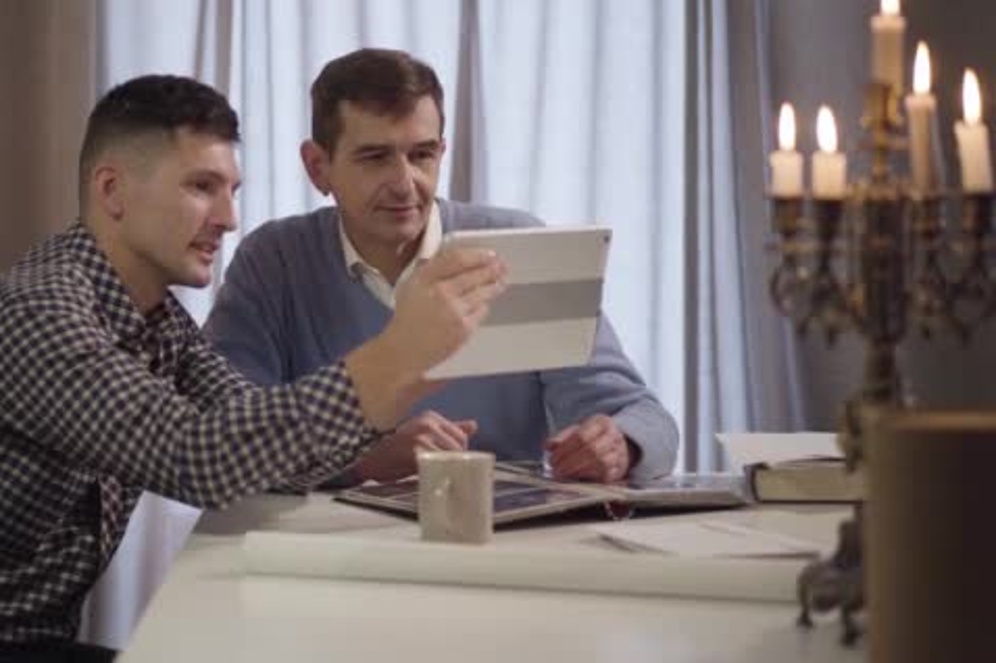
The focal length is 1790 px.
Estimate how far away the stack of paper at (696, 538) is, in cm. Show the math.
Edges: (604, 541), (812, 542)
Physical size ≈ 18.6 cm
Apparent size = √((812 − 604)² + (542 − 541)²) = 208 px
Distance from the camera = focal length × physical size / apparent size = 1790 × 18.6 / 208 = 160.1 cm
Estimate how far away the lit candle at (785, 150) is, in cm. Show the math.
Edges: (786, 102), (785, 198)
Physical size ≈ 6.1 cm
Apparent size = √((786 − 785)² + (198 − 102)²) = 96 px
Distance from the camera = focal length × physical size / apparent size = 1790 × 6.1 / 96 = 113.7 cm
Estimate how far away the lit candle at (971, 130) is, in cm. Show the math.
Edges: (967, 68), (983, 193)
Physical size ≈ 7.8 cm
Apparent size = √((983 − 967)² + (193 − 68)²) = 126 px
Distance from the camera = focal length × physical size / apparent size = 1790 × 7.8 / 126 = 110.8 cm
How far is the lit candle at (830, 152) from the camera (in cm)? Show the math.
Edges: (829, 106), (828, 199)
Physical size ≈ 5.9 cm
Apparent size = √((829 − 828)² + (199 − 106)²) = 93 px
Distance from the camera = focal length × physical size / apparent size = 1790 × 5.9 / 93 = 113.6 cm
